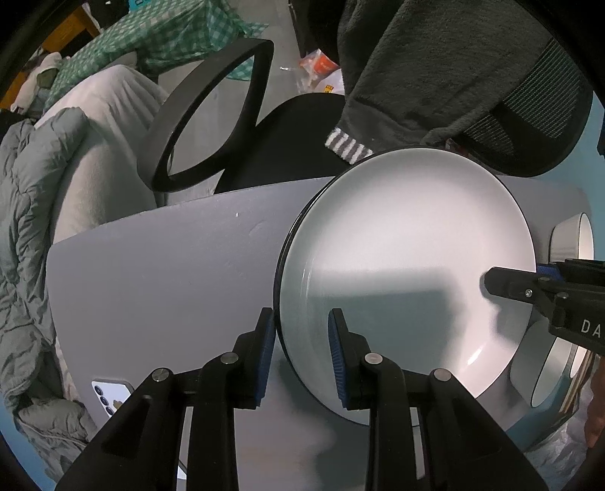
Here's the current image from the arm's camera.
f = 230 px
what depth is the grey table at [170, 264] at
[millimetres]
152 mm

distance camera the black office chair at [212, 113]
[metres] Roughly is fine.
0.80 m

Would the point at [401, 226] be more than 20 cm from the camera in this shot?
no

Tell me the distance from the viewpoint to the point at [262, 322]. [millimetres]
102 mm

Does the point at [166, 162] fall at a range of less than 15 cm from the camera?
no

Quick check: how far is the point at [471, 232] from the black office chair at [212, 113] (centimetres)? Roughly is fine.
102 cm

